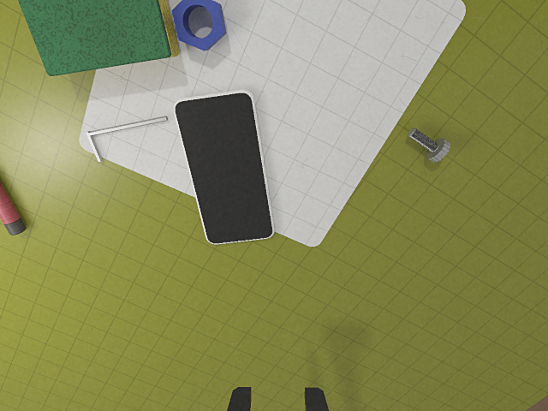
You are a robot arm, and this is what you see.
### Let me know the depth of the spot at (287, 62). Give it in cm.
32.1

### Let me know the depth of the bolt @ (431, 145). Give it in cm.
33.7

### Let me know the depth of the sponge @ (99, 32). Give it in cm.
28.2

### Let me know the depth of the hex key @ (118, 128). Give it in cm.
34.4

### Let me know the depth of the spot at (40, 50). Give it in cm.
28.8

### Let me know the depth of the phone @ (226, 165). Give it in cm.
35.5

